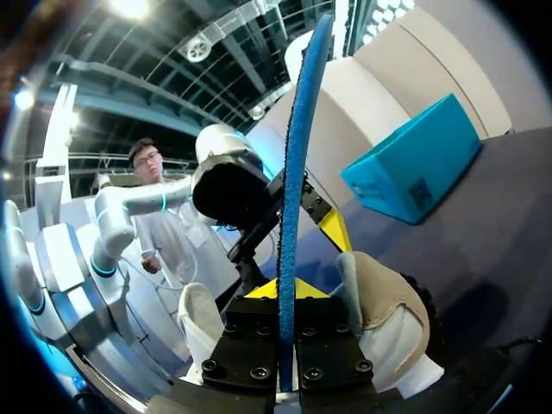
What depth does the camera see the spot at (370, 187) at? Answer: ~38.0 cm
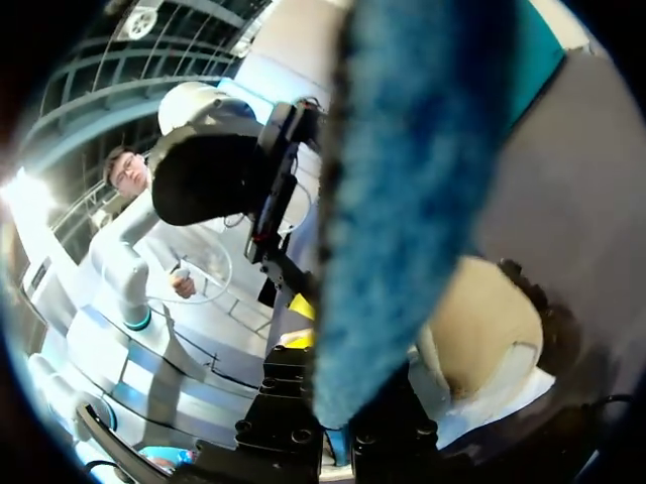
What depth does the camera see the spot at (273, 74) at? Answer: ~124.7 cm
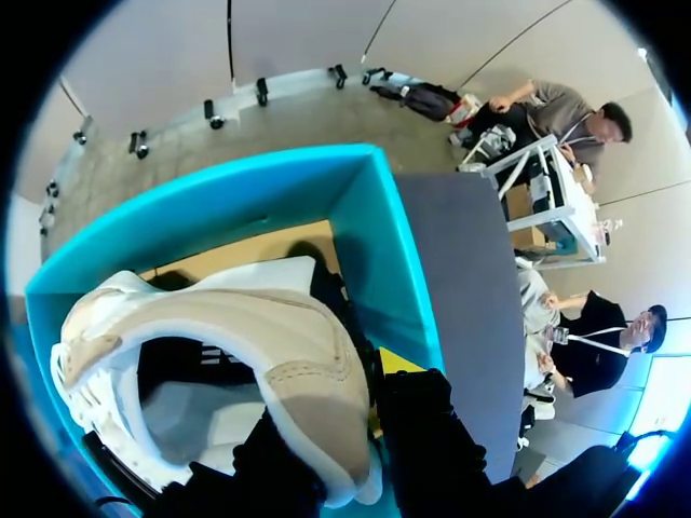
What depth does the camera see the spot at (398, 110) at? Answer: ~126.2 cm
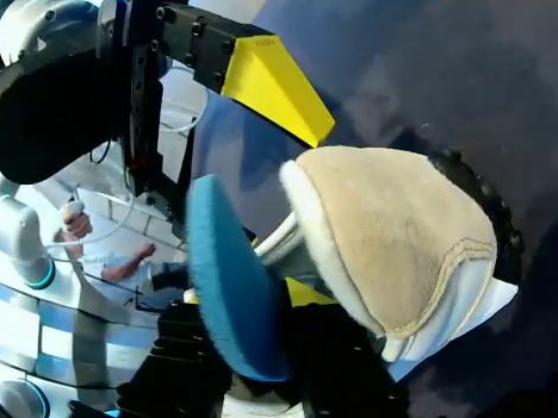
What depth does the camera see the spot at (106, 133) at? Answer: ~11.8 cm
